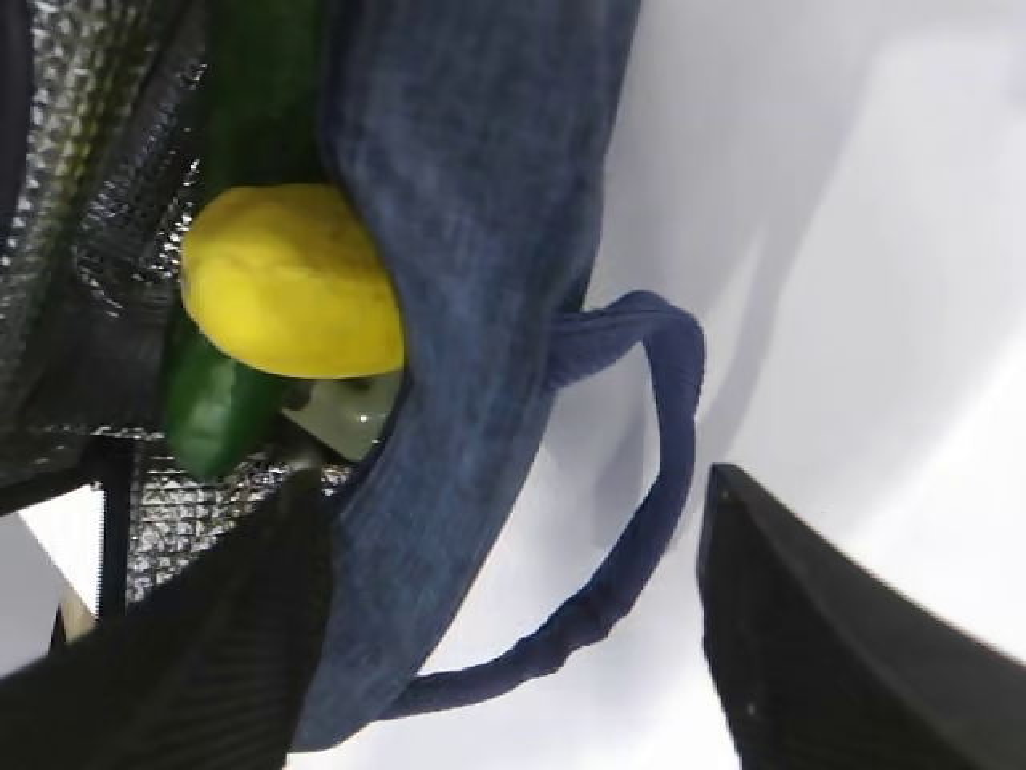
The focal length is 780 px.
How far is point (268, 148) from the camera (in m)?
0.19
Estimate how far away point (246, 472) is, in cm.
24.1
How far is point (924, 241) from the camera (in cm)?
22.3
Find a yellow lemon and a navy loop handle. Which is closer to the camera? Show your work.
Yellow lemon: pixel (286, 287), depth ≈ 16.7 cm
Navy loop handle: pixel (593, 340), depth ≈ 14.4 cm
Compare the depths: 14.4 < 16.7
Closer to the camera: navy loop handle
